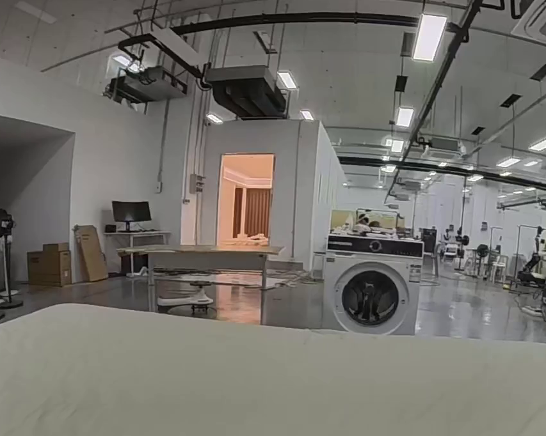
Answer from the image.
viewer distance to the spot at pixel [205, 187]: 778.5 cm
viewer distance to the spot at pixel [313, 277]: 674.6 cm
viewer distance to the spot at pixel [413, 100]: 898.3 cm
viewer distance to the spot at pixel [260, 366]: 73.1 cm
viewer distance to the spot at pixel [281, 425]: 48.3 cm
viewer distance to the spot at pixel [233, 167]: 813.4 cm
